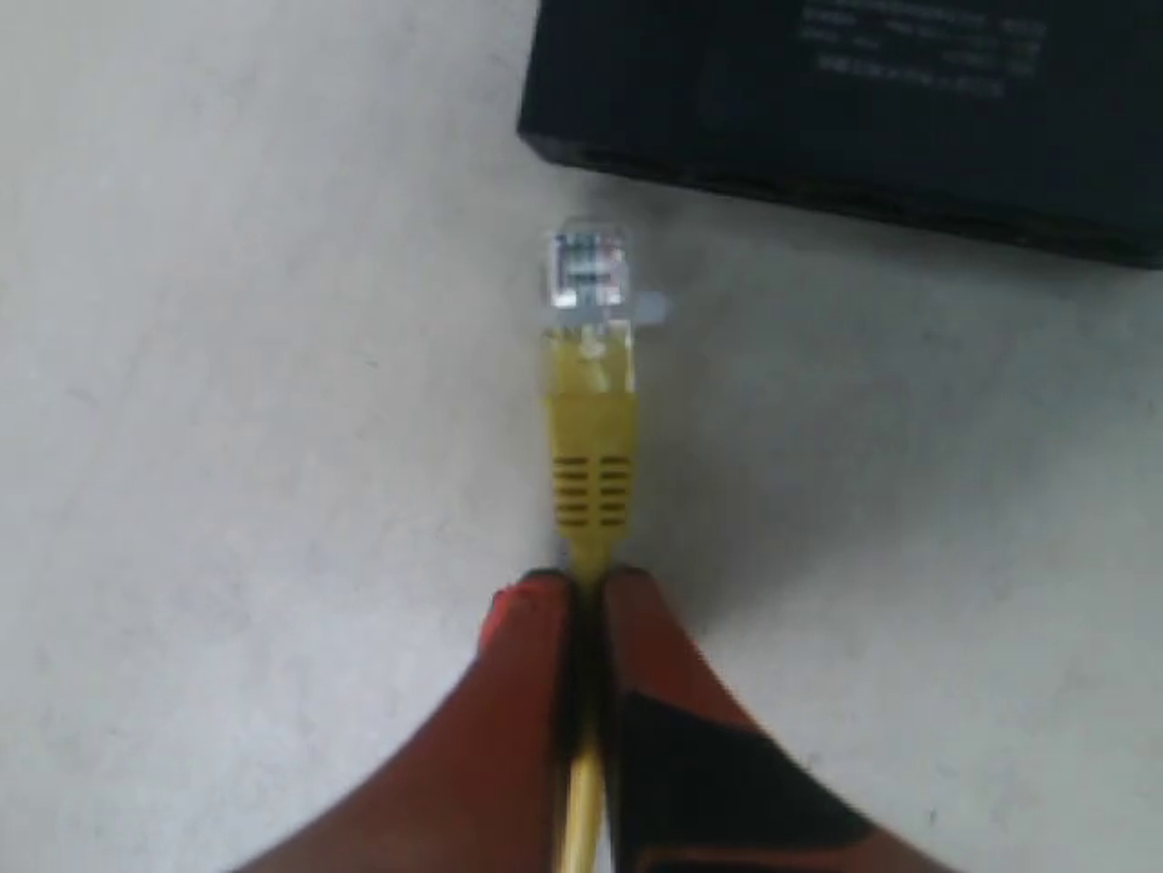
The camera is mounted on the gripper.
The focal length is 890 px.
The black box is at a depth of 3.7 in.
